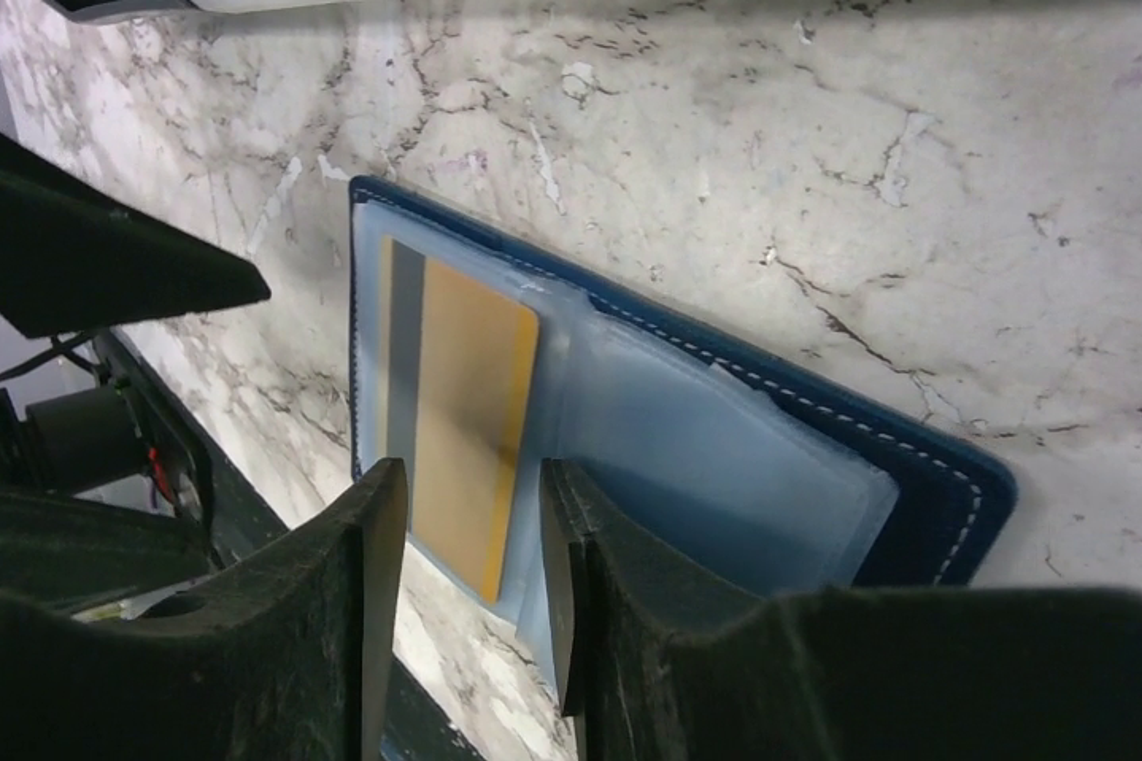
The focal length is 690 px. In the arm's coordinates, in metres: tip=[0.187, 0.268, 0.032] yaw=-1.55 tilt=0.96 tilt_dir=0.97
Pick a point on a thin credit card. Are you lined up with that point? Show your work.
Thin credit card: pixel (458, 329)
Spot straight below the gripper: (509, 457)
Error right in the picture ≈ -0.015 m
Error up in the picture ≈ 0.027 m
Picture right, in the arm's axes = (cos(yaw), sin(yaw)) = (cos(-1.55), sin(-1.55)) = (0.021, -1.000)
Picture up, in the arm's axes = (-sin(yaw), cos(yaw)) = (1.000, 0.021)
Move = error right * picture right + error up * picture up = -0.015 * (0.021, -1.000) + 0.027 * (1.000, 0.021) = (0.027, 0.016) m
Goal = tip + move = (0.187, 0.268) + (0.027, 0.016) = (0.214, 0.284) m
Length of the move = sqrt(0.027^2 + 0.016^2) = 0.031 m
Lined up (within 0.02 m)? 0.031 >= 0.02, so no
